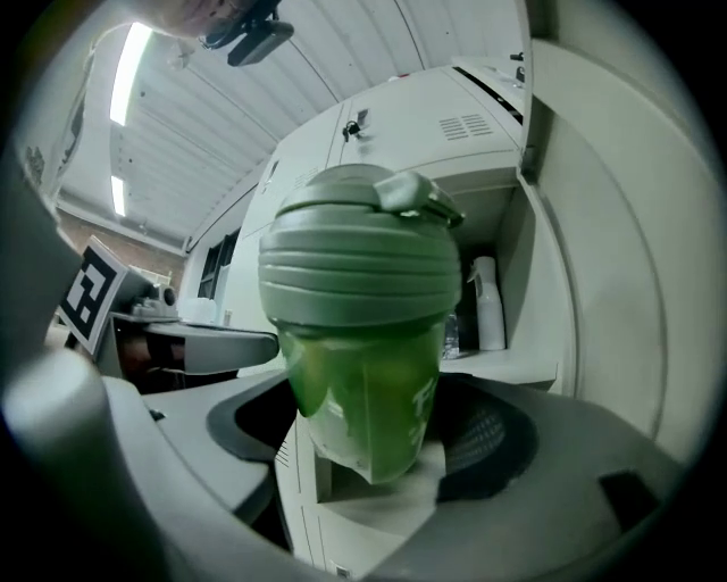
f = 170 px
camera-to-point (276, 350) minus camera-to-point (389, 279) (cm)? Tell me briefly. Just about 9.0 cm.
Okay, point (374, 416) versus point (523, 326): which one's closer to the camera? Tell me briefly. Point (374, 416) is closest.
Determine whether point (212, 293) is located at a distance greater than 90 cm from the camera. Return a boolean. True
what is distance between point (389, 292) and point (523, 326)
Give it in cm. Tell me briefly. Approximately 29.4 cm.
From the camera, how far is point (389, 292) (cm)? Tell me briefly. 5.0 cm.
Say the depth of point (403, 335). Give it in cm. Tell me briefly. Roughly 5.2 cm.
Estimate the distance that separates point (403, 335) and point (212, 293). Give it in cm. Tell me briefly. 316.1 cm or so.
